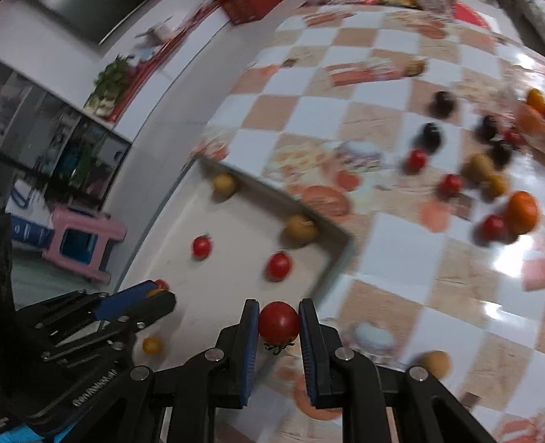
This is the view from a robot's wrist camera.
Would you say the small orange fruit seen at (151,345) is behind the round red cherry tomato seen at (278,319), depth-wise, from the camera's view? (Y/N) Y
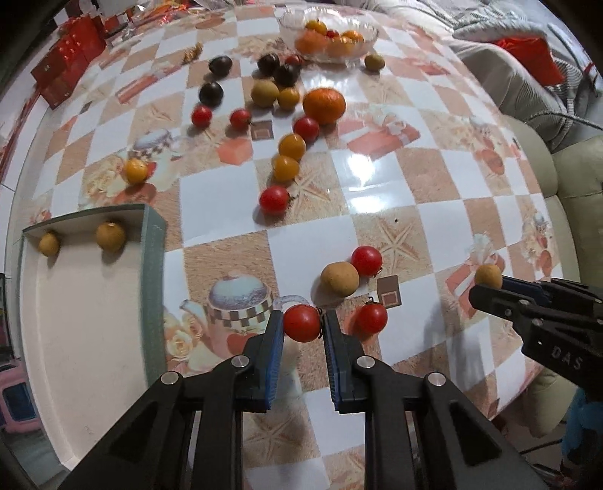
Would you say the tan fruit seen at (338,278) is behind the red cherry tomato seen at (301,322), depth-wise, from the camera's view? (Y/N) Y
